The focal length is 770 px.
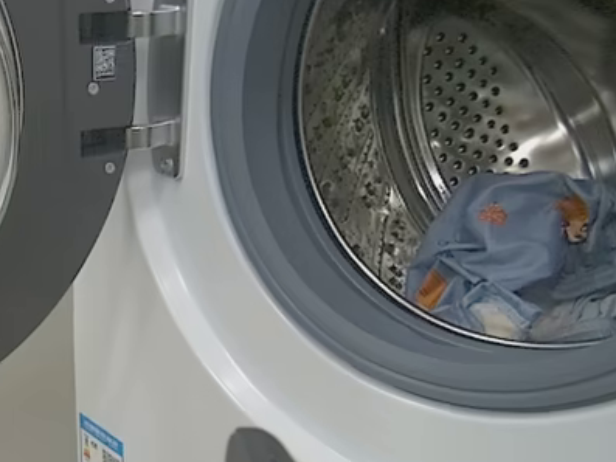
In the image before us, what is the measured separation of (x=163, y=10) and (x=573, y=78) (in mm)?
408

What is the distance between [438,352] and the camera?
0.503m

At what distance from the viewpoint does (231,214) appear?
551mm

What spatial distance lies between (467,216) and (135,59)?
271 millimetres

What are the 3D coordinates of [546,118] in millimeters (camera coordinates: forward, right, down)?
(797, 203, -97)

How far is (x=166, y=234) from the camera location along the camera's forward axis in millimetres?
586

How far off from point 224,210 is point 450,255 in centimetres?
17.4

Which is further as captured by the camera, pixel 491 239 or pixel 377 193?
pixel 377 193

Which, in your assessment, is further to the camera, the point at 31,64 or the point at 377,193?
the point at 377,193

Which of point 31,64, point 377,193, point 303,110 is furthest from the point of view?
point 377,193

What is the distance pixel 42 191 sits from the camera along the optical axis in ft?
1.636

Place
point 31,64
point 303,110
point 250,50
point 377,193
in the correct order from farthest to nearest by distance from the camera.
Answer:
point 377,193
point 303,110
point 250,50
point 31,64

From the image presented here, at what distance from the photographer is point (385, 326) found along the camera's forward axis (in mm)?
535

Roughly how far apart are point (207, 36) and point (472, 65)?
36.7cm

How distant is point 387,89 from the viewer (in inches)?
32.54

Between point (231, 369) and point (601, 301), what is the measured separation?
257mm

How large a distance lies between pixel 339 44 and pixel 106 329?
0.311 m

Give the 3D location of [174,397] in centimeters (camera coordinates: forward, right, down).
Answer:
(60.5, -10.2, 13.3)

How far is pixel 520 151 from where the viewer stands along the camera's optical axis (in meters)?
0.811

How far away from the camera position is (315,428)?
0.551m

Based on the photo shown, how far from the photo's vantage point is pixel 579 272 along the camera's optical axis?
61.4 centimetres

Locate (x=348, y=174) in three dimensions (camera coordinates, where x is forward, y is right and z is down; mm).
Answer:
(752, 32, -50)
